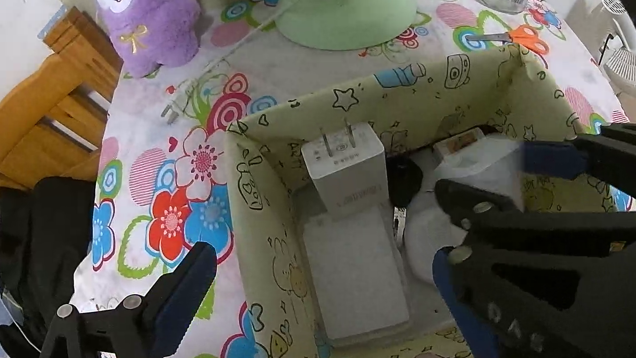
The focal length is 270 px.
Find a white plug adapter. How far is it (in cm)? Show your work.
Location: (347, 164)
Edge pixels: (313, 183), (385, 157)
Span in pixels = sqrt((385 - 313)^2 + (183 - 157)^2) = 77 px
Physical span: about 3.8 cm
Depth = focal length * physical span / span in pixels = 270 * 3.8 / 77 = 13.3 cm
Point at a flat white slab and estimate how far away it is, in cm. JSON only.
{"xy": [356, 272], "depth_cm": 15.2}
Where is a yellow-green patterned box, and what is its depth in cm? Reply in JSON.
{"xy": [409, 89], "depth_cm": 13.4}
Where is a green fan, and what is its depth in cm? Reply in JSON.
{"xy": [347, 4], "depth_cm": 26.7}
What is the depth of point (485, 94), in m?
0.151
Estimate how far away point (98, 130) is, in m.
0.441
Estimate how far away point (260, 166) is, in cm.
14.6
